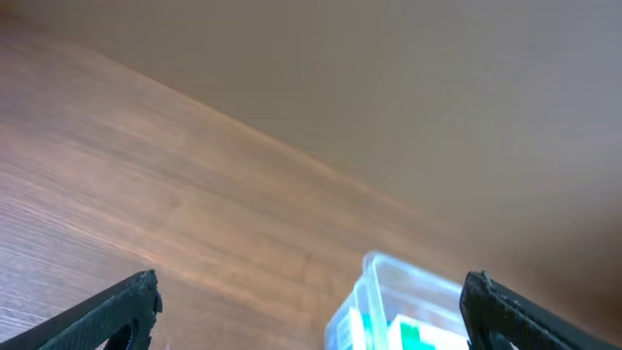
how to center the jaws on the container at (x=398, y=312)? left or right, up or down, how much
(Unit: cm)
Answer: right by 8.5 cm / down by 18.3 cm
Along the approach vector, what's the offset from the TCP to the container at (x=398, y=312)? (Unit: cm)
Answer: 14.7 cm
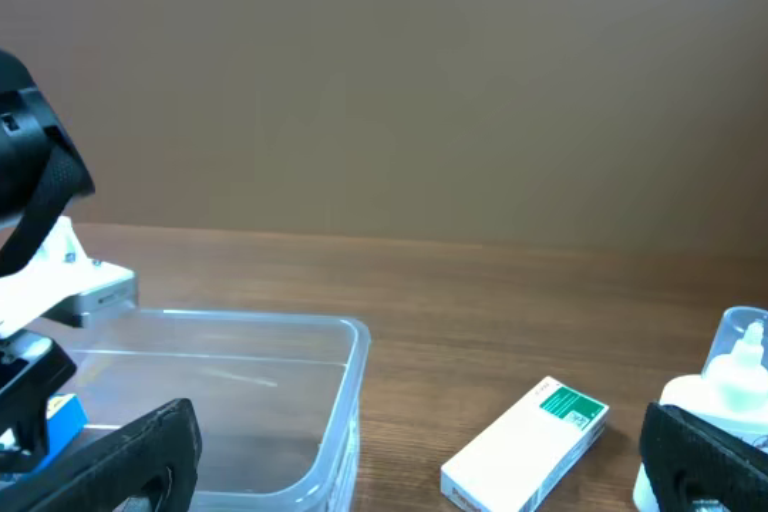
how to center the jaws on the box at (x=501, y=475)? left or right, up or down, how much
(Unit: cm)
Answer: right by 4.0 cm / down by 16.1 cm
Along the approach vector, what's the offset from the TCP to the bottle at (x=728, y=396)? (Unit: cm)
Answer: 10.3 cm
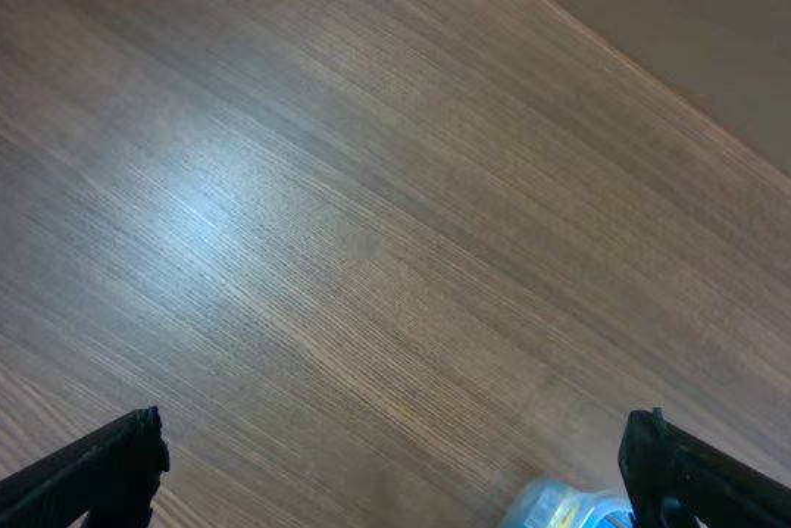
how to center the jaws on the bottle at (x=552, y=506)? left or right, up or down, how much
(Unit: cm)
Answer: right by 11.1 cm / down by 23.0 cm
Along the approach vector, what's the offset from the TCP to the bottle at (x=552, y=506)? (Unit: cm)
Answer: 15.8 cm
